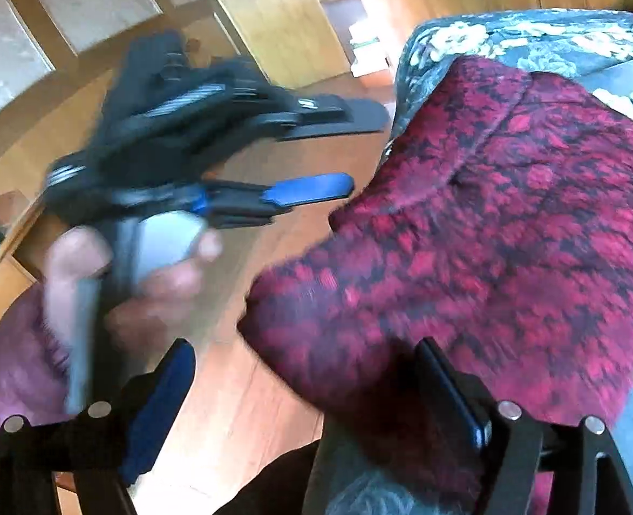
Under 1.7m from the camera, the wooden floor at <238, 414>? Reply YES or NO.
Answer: YES
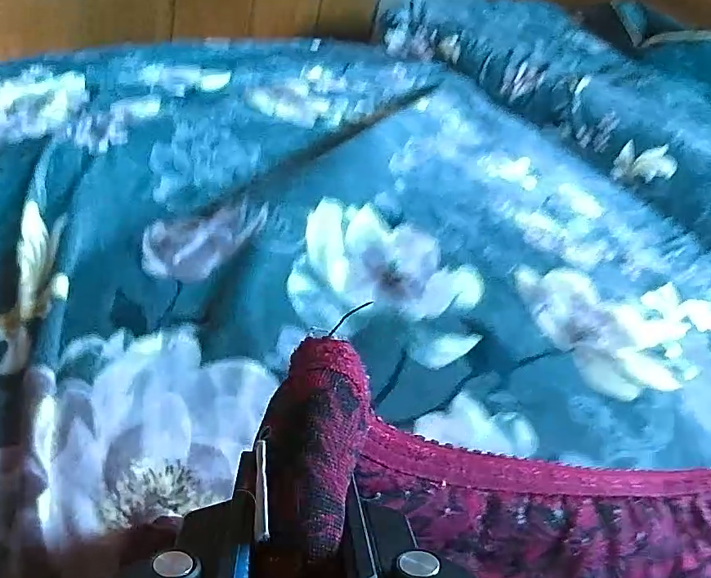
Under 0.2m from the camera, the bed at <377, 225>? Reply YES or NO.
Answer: NO
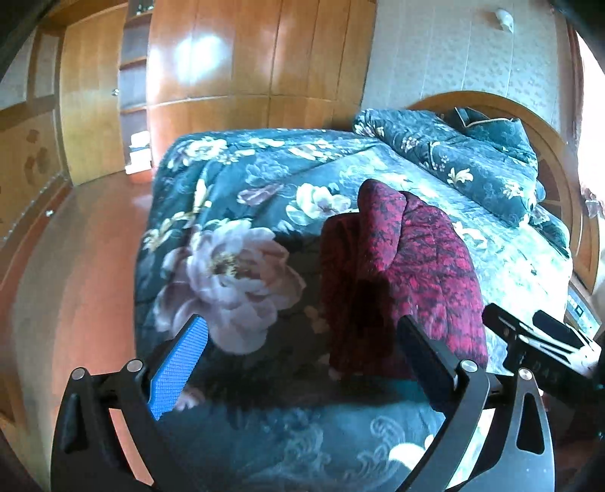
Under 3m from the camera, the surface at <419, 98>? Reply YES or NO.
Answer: YES
